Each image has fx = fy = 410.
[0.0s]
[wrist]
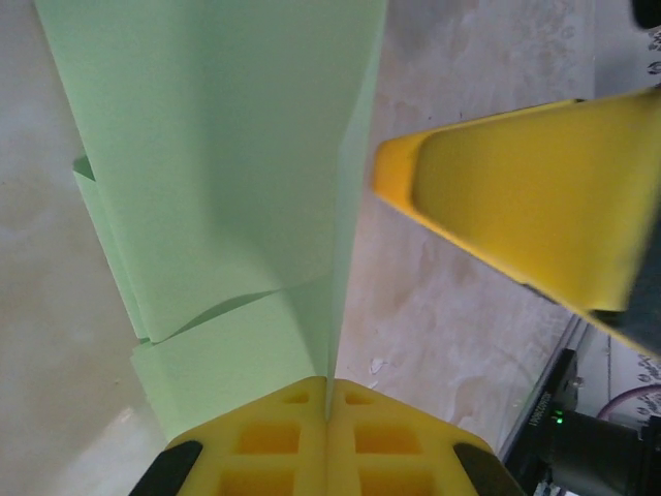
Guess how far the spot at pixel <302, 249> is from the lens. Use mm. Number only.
133
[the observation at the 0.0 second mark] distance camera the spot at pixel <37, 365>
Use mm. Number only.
83
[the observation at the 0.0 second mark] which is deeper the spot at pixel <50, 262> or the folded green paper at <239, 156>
folded green paper at <239, 156>
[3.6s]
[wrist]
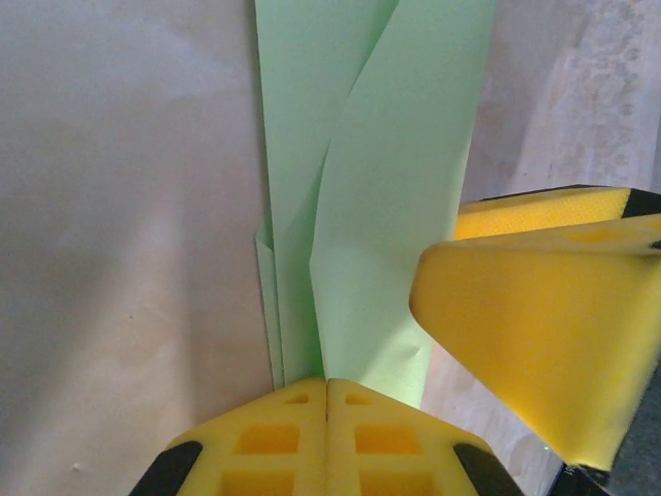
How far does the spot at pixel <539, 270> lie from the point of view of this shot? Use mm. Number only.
61
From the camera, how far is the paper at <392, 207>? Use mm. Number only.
99
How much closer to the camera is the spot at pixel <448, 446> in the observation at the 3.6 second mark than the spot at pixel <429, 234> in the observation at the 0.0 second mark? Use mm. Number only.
131
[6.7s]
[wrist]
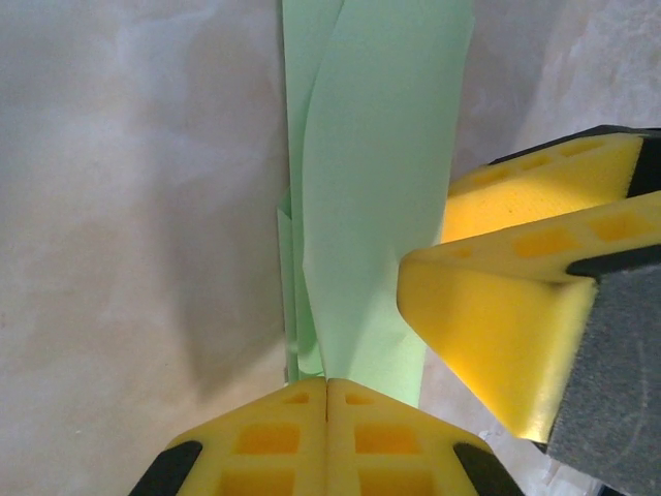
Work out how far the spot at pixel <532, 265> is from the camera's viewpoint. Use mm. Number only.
68
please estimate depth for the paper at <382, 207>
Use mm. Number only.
109
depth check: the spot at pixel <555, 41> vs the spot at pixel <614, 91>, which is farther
spot at pixel <614, 91>
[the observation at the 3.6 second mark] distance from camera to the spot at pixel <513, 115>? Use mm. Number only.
155
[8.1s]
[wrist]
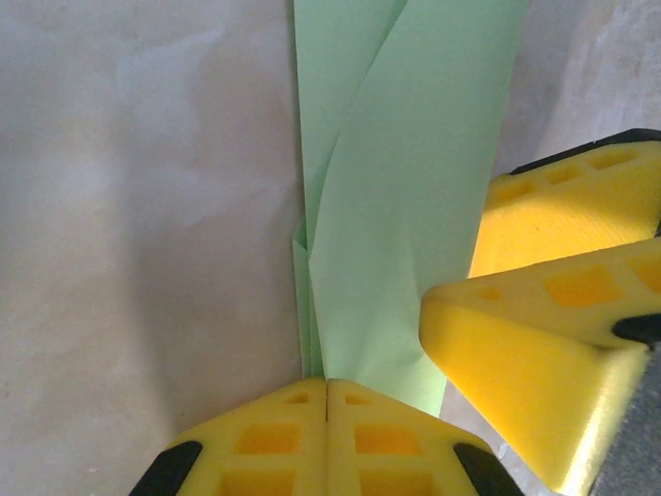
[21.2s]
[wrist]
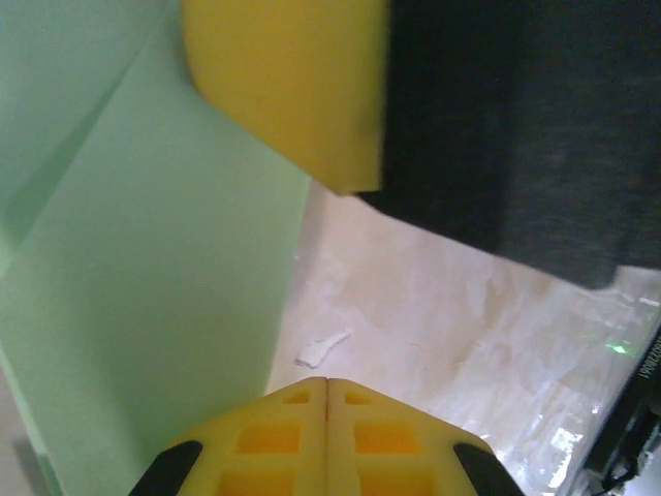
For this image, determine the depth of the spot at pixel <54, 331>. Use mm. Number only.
67
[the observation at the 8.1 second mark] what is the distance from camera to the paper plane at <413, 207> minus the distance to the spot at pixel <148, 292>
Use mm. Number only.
30
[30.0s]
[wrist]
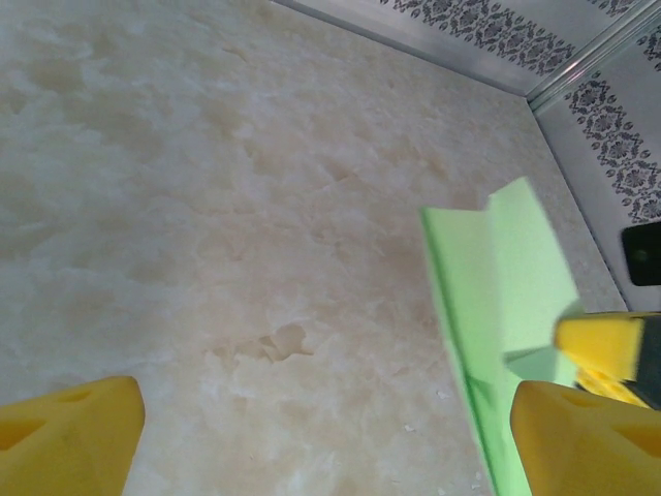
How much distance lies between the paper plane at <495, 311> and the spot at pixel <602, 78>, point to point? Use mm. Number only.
745
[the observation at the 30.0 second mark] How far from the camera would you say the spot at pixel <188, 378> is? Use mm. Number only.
272
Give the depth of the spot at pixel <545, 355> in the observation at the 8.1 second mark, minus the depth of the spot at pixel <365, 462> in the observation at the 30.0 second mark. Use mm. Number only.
-245
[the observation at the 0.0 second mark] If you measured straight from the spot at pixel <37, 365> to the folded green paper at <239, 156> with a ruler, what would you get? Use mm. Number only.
69
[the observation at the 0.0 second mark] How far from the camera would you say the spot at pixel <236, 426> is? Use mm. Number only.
70
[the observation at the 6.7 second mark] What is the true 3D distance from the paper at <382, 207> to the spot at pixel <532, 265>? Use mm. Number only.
47
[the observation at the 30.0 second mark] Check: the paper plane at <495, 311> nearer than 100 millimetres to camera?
no
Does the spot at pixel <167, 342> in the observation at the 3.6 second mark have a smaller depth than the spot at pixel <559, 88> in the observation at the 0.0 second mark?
yes
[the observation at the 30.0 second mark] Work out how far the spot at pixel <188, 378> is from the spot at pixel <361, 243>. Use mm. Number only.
206
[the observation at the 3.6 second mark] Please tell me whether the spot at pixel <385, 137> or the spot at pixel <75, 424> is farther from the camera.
spot at pixel <385, 137>
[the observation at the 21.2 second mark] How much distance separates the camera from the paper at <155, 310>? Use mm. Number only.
76
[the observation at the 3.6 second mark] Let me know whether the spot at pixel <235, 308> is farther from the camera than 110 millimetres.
no
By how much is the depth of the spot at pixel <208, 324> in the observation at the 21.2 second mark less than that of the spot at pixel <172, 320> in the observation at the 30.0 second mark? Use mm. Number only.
200
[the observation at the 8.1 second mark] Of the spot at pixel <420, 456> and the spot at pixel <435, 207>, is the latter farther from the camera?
yes
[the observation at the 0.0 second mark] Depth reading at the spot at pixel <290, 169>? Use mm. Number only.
129
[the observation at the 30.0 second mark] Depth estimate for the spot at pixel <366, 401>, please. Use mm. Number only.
330
